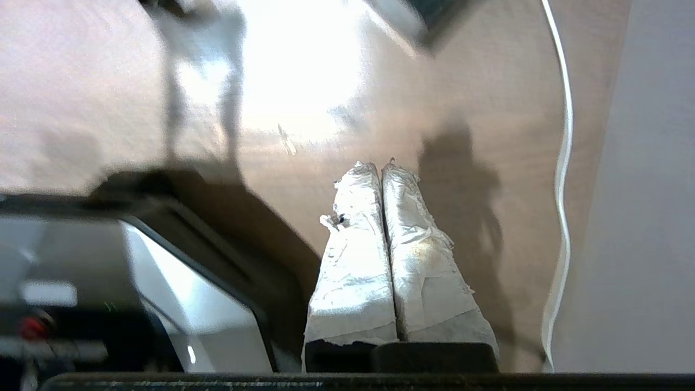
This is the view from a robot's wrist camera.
| the spot at (520, 361) depth from viewpoint | 655 millimeters |
| which farther the spot at (583, 228) vs the spot at (123, 218) | The spot at (583, 228) |
| the spot at (78, 78) z-depth | 544 millimeters |
| the spot at (566, 360) camera range | 620 millimeters |
| the spot at (272, 227) camera range | 595 millimeters |
| the spot at (214, 221) depth | 598 millimeters |
